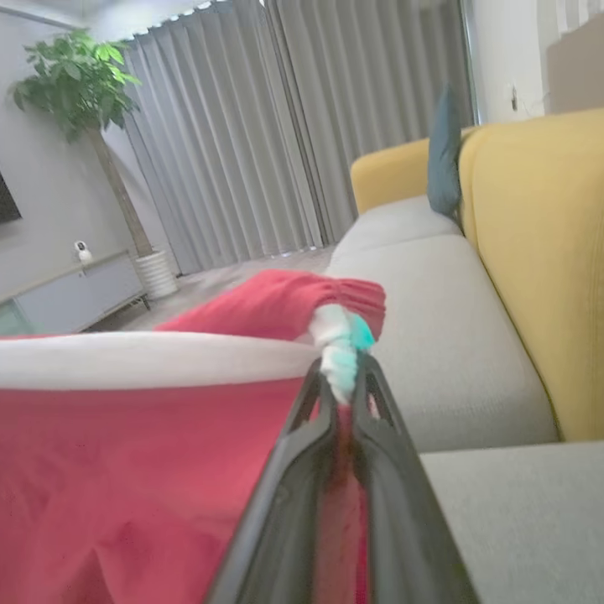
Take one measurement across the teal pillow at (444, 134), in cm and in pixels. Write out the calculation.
Real size ≈ 50.6 cm
Edge pixels: (444, 90), (444, 214)
Size in the image = 214 − 90 = 124 px
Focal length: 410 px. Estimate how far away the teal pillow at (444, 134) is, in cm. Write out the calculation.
Distance from the camera = focal length × real size ÷ size in the image = 410 × 50.6 ÷ 124 = 167.3 cm
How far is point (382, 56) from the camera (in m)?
3.233
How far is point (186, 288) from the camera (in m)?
3.644
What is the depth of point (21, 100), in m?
2.723
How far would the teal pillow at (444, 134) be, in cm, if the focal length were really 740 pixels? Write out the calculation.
Distance from the camera = focal length × real size ÷ size in the image = 740 × 50.6 ÷ 124 = 302.0 cm
